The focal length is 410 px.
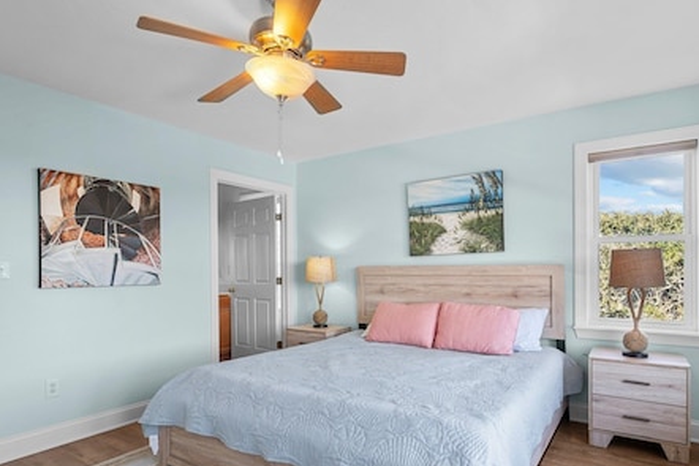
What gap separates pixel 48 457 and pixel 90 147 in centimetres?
210

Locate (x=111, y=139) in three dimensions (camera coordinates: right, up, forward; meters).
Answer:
(-1.75, 0.67, 3.28)

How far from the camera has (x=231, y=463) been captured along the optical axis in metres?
1.99

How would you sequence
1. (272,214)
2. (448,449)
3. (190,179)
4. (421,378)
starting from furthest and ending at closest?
(272,214) → (190,179) → (421,378) → (448,449)

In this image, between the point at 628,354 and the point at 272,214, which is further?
the point at 272,214

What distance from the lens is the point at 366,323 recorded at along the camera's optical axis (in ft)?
13.1

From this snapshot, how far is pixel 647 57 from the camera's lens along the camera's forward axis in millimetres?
2382

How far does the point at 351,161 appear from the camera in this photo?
4331 mm

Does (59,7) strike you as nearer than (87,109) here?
Yes

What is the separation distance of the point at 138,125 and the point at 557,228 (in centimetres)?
337

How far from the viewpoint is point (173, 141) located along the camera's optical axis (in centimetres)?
367

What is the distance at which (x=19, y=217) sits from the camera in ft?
9.20

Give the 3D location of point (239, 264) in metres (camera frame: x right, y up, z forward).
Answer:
(-1.34, -0.42, 5.20)

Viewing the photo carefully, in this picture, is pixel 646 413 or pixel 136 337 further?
pixel 136 337

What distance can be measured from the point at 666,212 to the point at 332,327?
295 centimetres

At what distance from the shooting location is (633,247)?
2.85 m

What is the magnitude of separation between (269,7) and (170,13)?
487mm

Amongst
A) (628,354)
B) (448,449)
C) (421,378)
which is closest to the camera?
(448,449)

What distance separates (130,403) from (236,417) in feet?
5.88

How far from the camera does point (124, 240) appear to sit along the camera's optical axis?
3262 millimetres

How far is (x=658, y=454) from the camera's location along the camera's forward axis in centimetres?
231

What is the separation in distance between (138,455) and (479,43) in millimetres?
3176

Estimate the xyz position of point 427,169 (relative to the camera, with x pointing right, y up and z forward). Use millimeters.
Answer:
(735, 564, 3813)
